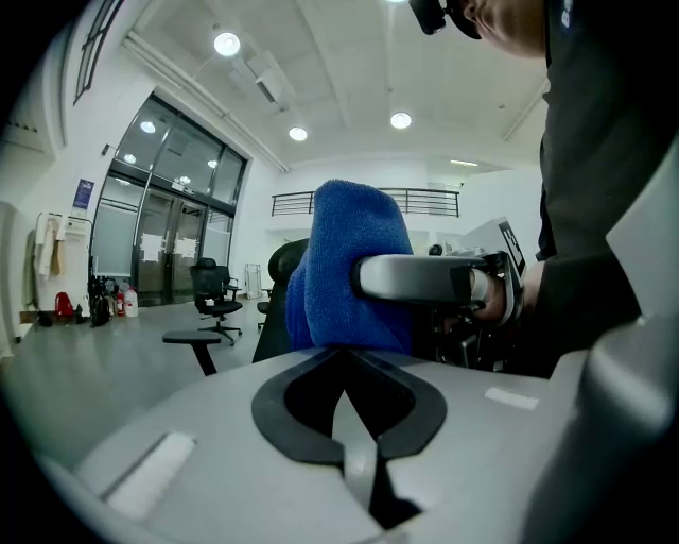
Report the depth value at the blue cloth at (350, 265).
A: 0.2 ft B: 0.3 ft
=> B
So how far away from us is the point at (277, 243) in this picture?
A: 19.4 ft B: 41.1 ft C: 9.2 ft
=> A
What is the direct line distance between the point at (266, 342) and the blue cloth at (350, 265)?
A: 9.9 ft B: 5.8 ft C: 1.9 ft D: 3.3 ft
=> C
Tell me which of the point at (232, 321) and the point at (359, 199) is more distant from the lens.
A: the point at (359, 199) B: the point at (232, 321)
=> B
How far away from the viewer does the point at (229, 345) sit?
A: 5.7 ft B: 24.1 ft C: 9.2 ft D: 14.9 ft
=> A
